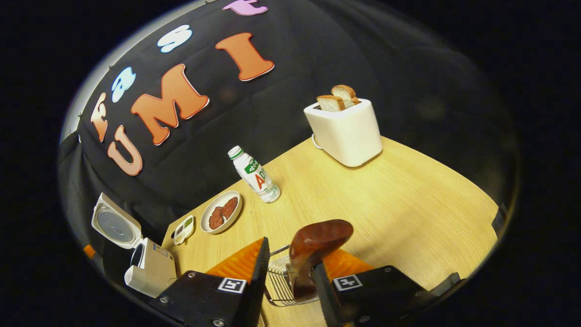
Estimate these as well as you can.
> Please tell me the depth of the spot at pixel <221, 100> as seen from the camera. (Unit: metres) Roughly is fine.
approximately 0.60 m
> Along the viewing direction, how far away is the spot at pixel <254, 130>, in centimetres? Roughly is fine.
approximately 70 cm
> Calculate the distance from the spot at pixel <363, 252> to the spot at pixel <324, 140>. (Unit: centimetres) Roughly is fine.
approximately 34 cm
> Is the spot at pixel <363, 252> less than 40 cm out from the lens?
yep
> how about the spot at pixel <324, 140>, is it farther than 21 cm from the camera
yep
